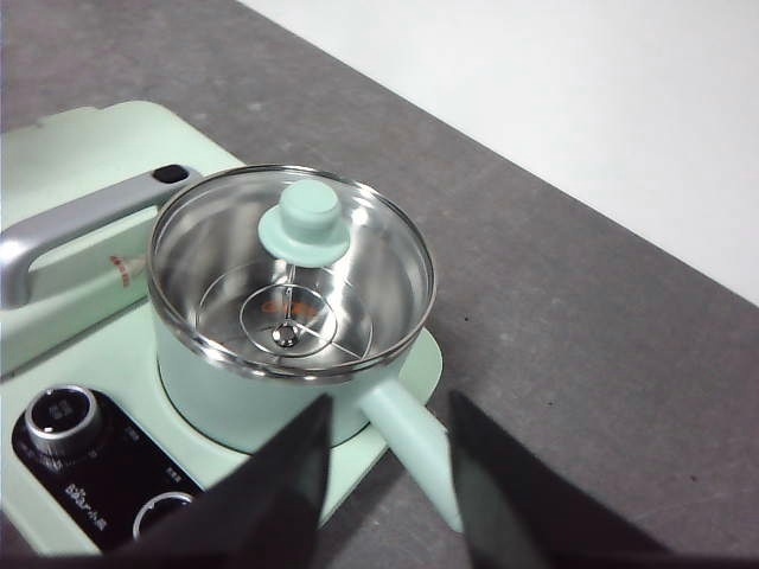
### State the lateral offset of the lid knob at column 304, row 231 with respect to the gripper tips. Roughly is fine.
left by 4 centimeters

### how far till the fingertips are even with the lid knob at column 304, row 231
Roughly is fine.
around 16 centimeters

